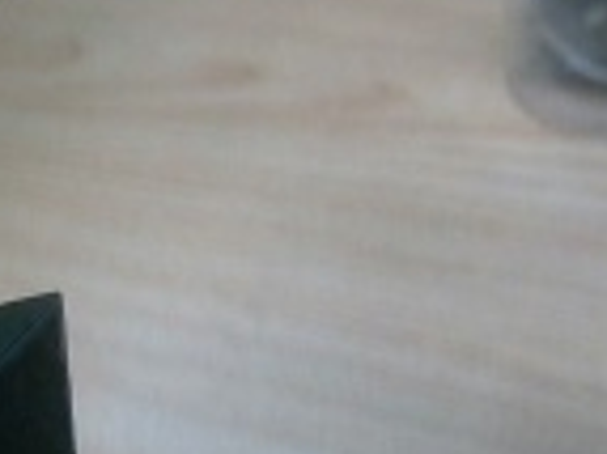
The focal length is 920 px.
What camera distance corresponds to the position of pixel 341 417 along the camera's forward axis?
0.164 meters

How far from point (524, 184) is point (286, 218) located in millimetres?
51

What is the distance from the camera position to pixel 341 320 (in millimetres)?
178

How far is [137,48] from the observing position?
24.5 centimetres

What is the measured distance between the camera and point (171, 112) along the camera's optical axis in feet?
0.742

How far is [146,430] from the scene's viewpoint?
16.8cm

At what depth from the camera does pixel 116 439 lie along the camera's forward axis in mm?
167

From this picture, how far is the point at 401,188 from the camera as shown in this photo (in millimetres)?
200

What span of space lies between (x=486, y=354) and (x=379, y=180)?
5.0 centimetres

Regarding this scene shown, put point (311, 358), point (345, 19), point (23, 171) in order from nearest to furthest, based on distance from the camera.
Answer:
1. point (311, 358)
2. point (23, 171)
3. point (345, 19)

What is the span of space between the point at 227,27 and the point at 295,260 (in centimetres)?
8.3

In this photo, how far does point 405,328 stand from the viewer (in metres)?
0.175

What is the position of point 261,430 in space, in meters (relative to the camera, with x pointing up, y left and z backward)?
(-0.037, 0.007, -0.164)

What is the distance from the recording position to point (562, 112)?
20.1cm

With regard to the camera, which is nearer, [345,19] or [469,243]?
[469,243]

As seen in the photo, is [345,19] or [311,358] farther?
[345,19]

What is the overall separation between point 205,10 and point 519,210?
108mm

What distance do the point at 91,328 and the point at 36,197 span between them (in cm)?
4.3

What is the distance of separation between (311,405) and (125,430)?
3.5cm

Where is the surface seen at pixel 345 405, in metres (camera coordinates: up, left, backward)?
(-0.033, -0.008, -0.166)

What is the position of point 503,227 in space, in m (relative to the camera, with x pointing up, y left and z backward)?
(0.000, -0.041, -0.189)

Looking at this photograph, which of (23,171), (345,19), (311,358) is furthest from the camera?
(345,19)
